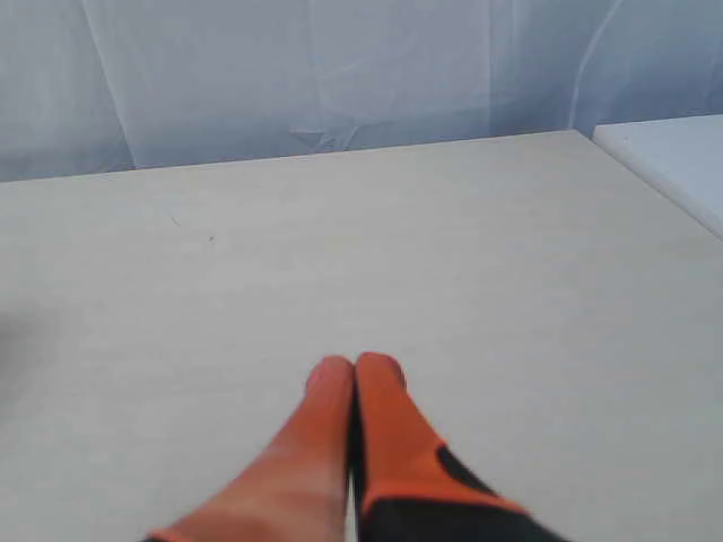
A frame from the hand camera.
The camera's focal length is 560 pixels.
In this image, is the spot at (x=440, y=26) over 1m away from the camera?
No
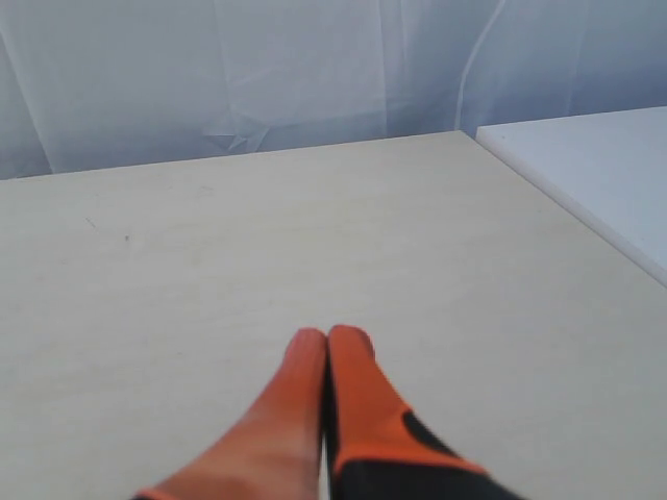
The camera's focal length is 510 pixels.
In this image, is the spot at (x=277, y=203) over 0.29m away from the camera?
Yes
